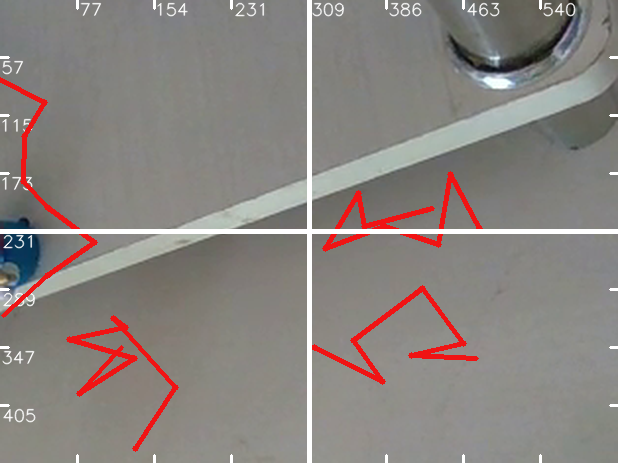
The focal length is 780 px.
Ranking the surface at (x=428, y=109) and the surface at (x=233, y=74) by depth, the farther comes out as the surface at (x=233, y=74).
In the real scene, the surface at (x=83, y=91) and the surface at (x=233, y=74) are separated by 6 cm, point to point.
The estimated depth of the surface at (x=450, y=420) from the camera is 23 cm.
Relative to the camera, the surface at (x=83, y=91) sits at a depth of 23 cm.
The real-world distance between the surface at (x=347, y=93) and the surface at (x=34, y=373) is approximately 20 cm.
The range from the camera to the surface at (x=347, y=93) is 19 cm.
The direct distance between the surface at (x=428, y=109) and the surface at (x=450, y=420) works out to 10 cm.
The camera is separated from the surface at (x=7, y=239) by 22 cm.
